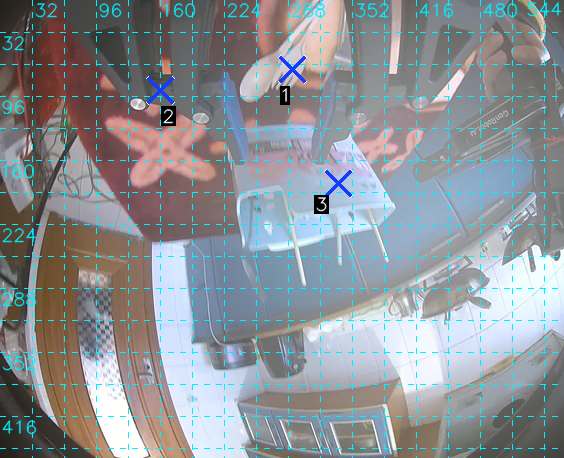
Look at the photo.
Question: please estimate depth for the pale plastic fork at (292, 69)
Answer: I'd estimate 19.1 cm.

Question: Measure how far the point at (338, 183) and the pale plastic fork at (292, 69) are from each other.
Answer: Straight line: 13.5 cm.

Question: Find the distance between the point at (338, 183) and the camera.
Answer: About 23.5 cm from the camera.

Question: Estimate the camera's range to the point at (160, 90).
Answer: 6.3 cm, roughly.

